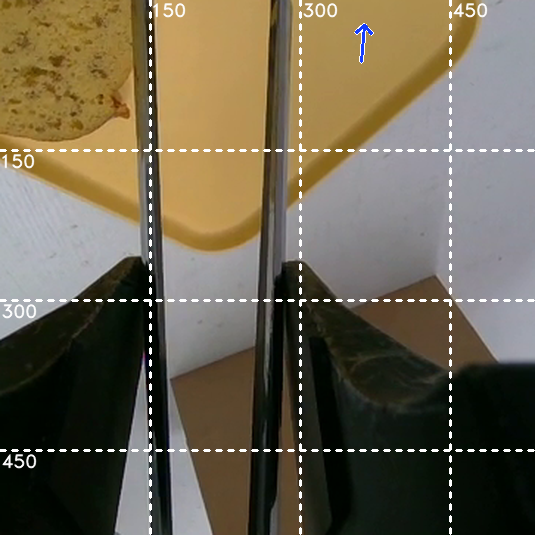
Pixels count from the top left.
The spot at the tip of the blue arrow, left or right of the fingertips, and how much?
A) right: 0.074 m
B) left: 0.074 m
A
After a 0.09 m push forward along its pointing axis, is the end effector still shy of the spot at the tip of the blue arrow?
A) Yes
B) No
A
